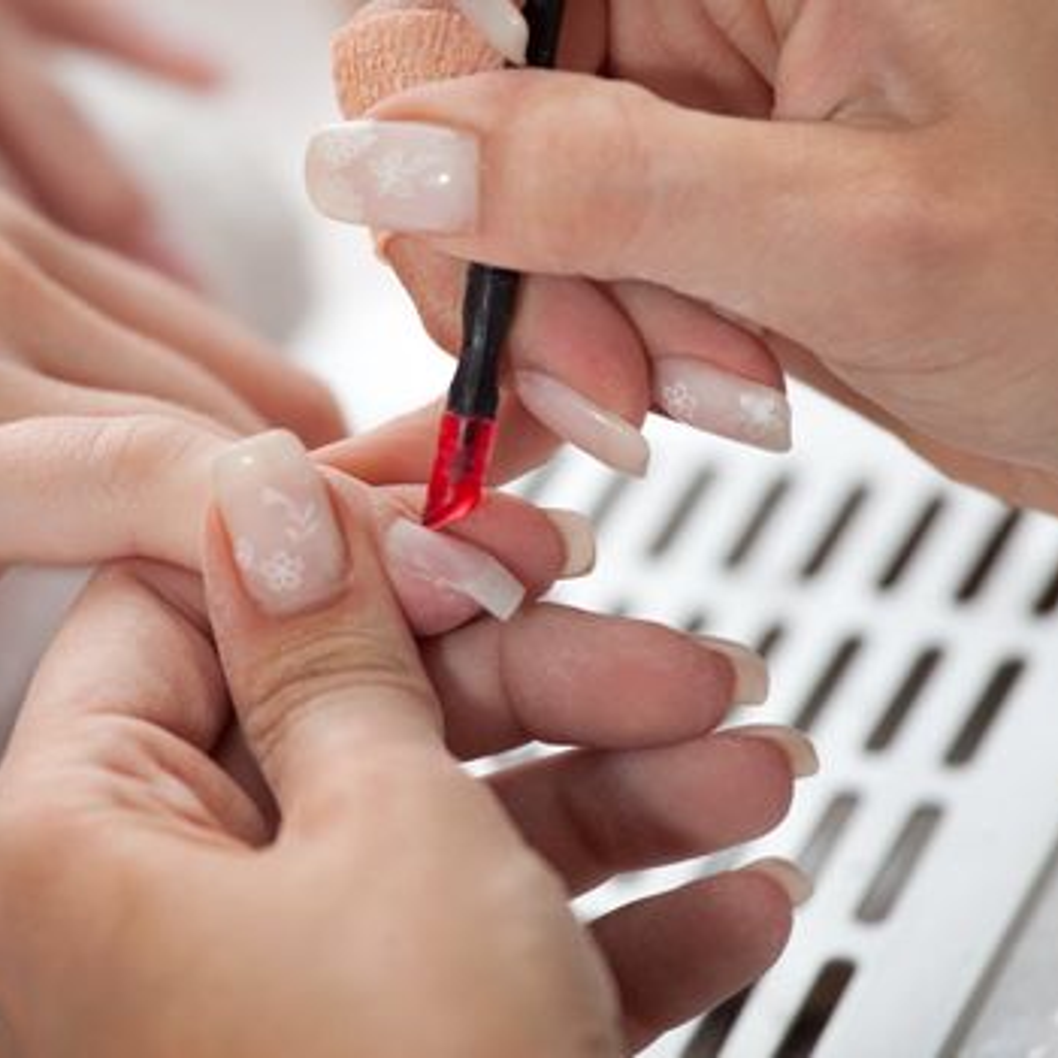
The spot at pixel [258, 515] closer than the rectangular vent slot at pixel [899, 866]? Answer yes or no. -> yes
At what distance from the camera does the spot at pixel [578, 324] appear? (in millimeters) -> 364mm
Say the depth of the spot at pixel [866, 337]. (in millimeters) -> 347mm
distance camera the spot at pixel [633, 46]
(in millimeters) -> 381mm
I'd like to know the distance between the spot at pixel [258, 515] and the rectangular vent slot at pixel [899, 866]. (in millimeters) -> 103mm
